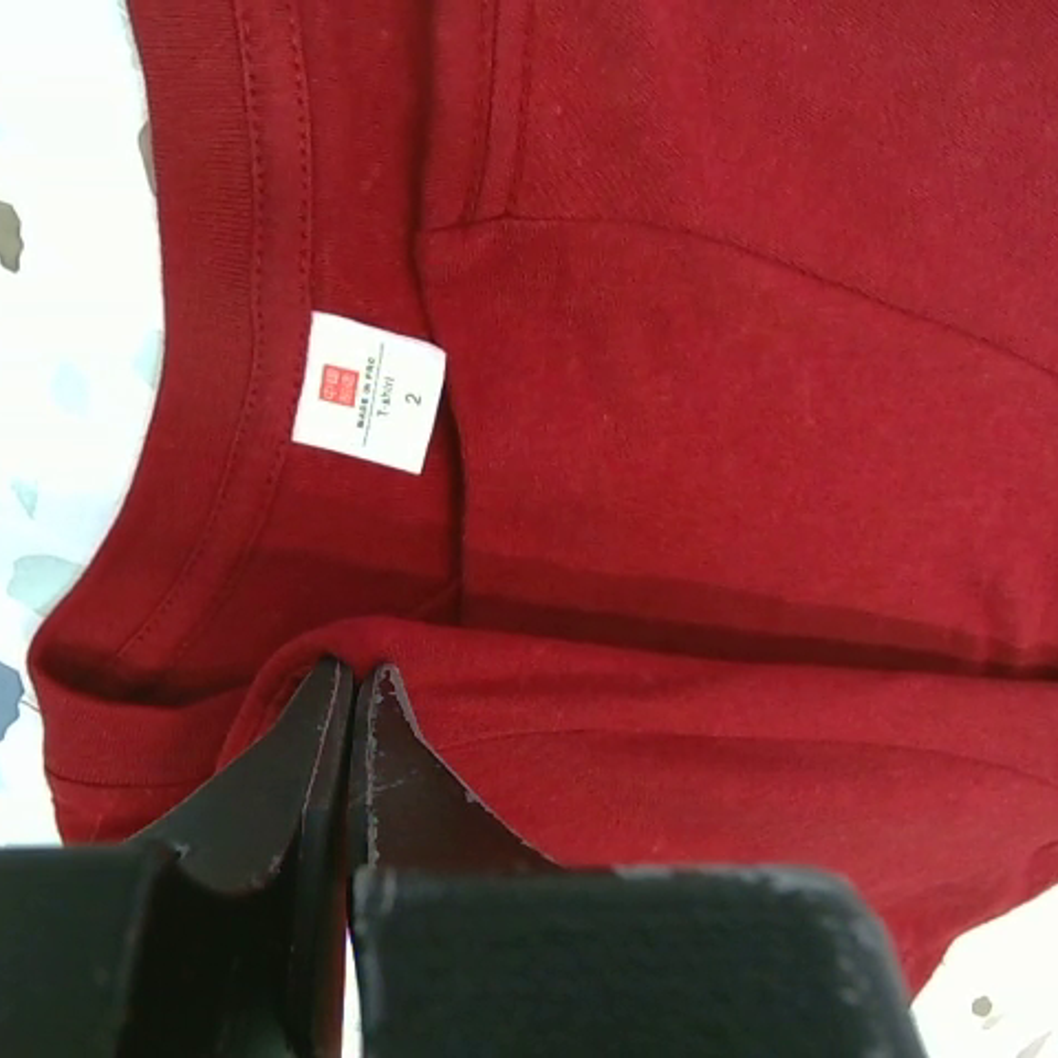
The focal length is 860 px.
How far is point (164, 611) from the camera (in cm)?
16.8
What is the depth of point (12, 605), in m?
0.168
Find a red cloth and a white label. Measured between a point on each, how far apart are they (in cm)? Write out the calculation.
Red cloth: pixel (730, 574), depth ≈ 19.6 cm
White label: pixel (373, 384), depth ≈ 16.0 cm
Gap in the image plane ≈ 8.8 cm
Depth gap = 19.6 - 16.0 = 3.6 cm
Distance = √(gap in the image plane² + depth gap²) = √(8.8² + 3.6²) = 9.5 cm
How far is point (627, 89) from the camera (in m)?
0.149
